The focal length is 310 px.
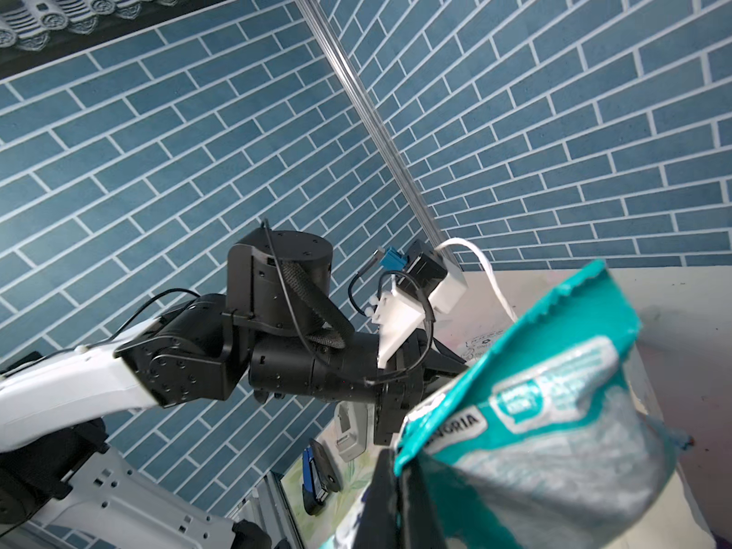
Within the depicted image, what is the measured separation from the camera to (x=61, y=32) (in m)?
0.602

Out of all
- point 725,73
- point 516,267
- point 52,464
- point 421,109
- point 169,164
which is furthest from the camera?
point 516,267

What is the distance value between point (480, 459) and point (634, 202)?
0.629 m

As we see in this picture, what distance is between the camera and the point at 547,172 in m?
0.588

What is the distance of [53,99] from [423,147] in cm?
71.2

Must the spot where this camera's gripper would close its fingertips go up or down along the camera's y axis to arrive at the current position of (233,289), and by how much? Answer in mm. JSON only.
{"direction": "up", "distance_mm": 44}

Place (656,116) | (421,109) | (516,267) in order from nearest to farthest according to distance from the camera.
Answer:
(656,116), (421,109), (516,267)

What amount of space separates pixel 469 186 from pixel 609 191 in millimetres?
301

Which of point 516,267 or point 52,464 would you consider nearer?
point 52,464

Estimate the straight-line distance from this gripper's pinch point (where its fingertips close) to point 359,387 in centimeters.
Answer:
14.7

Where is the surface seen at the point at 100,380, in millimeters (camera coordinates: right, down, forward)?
(-195, 74, 245)

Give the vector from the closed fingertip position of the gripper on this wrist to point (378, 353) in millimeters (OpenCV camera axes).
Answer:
(3, 5, 149)

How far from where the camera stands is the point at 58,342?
587 millimetres

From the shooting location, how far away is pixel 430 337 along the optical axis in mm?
214

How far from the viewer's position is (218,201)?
700 mm

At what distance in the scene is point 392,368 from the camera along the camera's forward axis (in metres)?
0.237

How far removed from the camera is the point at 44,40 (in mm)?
593

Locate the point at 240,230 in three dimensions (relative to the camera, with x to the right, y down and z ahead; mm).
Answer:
(-273, -89, 719)

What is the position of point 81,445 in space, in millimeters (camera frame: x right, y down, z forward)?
(-303, 172, 354)

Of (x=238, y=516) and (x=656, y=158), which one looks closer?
(x=656, y=158)

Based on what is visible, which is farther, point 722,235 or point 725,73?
point 722,235

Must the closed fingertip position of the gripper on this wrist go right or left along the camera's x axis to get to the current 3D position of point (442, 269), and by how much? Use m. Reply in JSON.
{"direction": "right", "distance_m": 0.047}

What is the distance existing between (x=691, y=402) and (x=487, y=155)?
20.83 inches

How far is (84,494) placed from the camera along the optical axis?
33.3 cm

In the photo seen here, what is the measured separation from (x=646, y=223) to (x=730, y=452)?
36.2 centimetres

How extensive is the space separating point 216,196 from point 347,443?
550 millimetres

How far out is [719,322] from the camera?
0.378m
